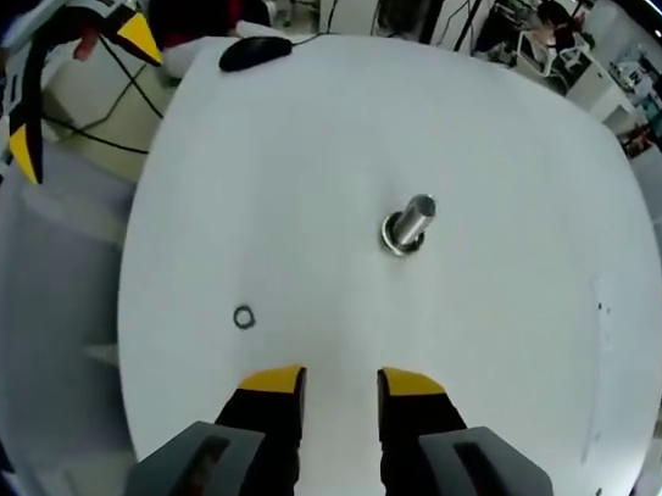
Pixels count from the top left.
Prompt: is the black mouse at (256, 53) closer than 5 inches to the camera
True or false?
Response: False.

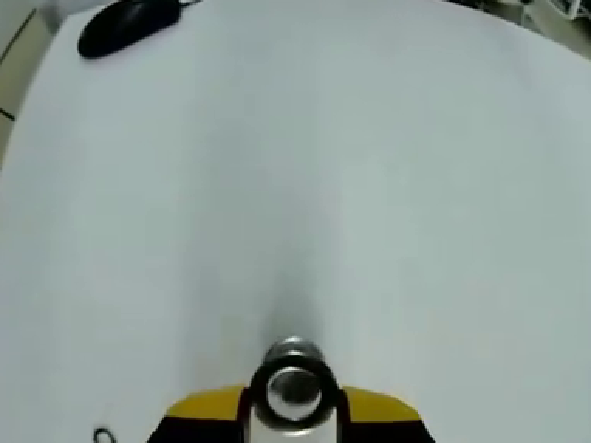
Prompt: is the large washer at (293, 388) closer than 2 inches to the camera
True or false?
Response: False.

